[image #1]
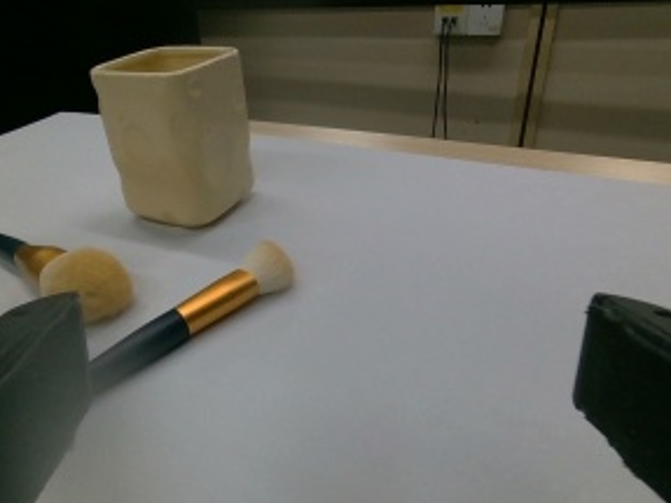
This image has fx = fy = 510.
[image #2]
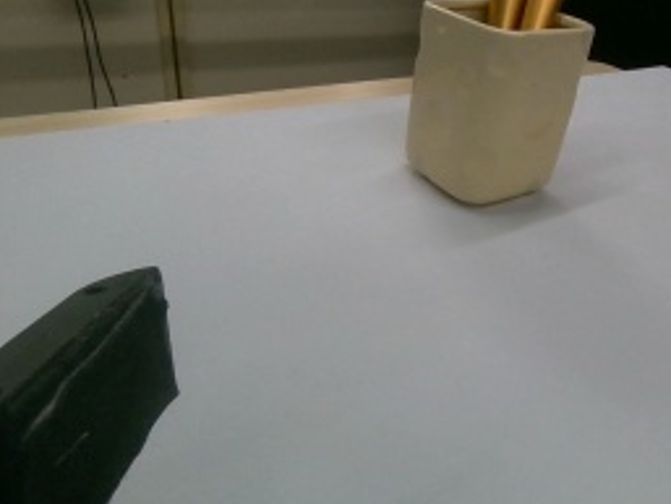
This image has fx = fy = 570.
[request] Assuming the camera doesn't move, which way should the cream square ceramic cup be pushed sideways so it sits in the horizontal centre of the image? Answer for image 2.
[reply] Left.
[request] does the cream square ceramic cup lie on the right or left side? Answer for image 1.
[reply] Left.
